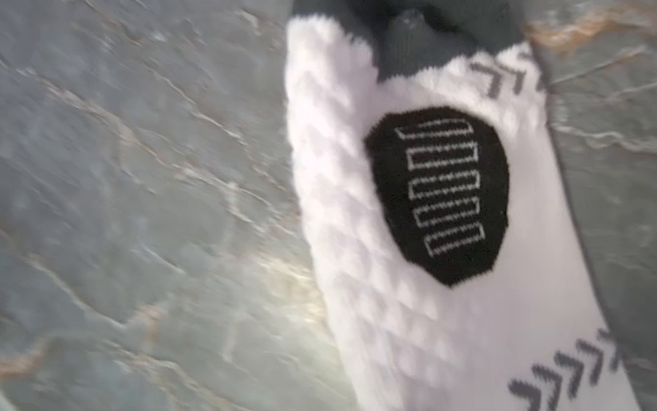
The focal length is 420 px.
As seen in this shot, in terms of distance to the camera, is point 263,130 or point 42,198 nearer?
point 263,130

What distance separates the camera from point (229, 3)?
184mm

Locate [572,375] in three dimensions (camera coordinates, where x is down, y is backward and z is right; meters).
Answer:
(0.049, -0.113, 0.075)

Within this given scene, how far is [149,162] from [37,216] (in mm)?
64

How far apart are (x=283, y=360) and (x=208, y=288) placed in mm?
42

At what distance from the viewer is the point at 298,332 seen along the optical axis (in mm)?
166

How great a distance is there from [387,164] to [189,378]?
0.13 m

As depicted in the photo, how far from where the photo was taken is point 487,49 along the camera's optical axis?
0.13 metres

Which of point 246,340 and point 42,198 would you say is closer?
point 246,340

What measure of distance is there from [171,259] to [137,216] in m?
0.02

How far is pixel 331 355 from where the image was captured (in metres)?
0.16

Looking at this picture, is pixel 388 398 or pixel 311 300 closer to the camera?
pixel 388 398

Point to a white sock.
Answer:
[400,289]

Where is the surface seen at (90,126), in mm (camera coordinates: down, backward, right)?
(-31, -210, -99)

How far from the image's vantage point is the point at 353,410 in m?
0.16

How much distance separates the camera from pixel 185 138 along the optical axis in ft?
0.62

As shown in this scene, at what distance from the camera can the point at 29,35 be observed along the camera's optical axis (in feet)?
0.74

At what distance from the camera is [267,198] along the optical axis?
0.570 ft
